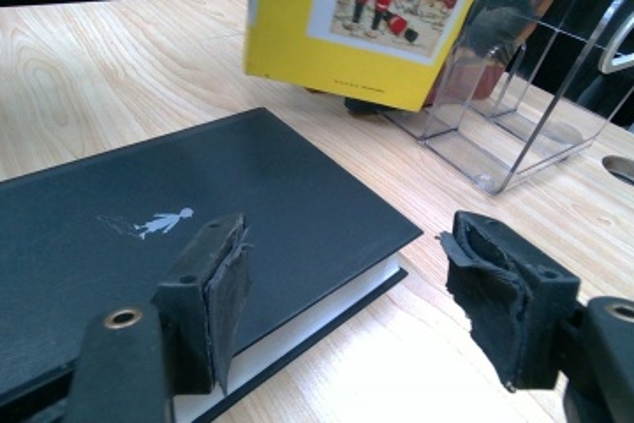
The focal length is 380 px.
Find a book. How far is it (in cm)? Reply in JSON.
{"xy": [356, 48], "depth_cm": 28.6}
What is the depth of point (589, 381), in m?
0.062
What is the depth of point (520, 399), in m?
0.179
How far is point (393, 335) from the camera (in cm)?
19.5
